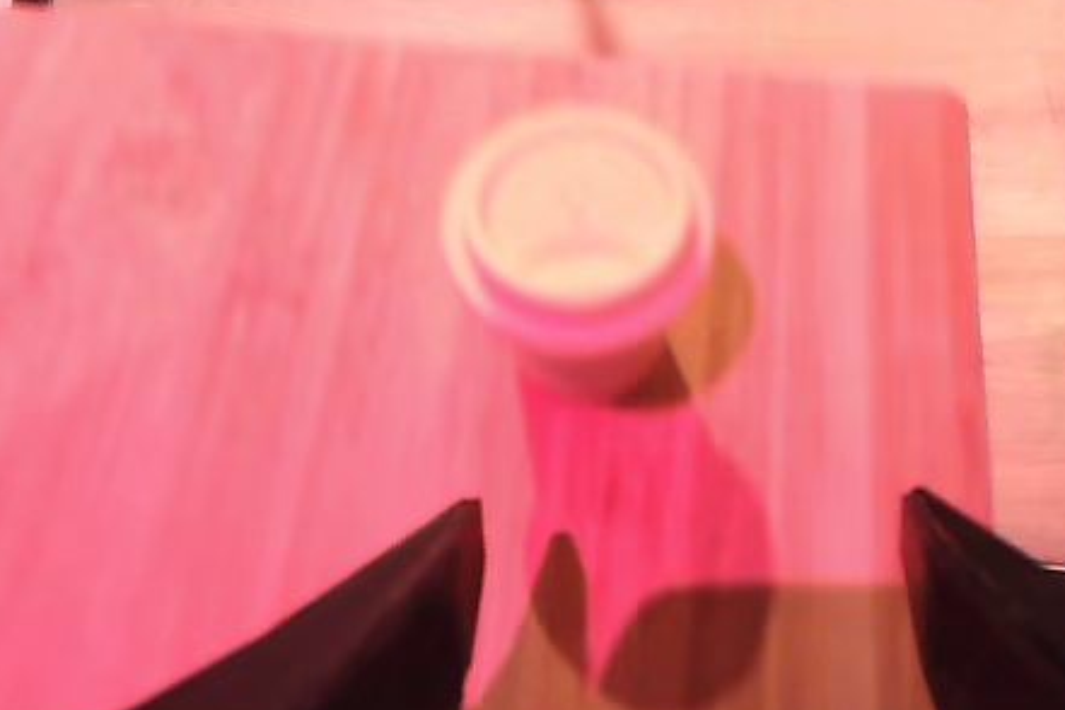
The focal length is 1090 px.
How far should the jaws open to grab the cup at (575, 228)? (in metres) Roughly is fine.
0.04
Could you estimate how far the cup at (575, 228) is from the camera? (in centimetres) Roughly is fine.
14
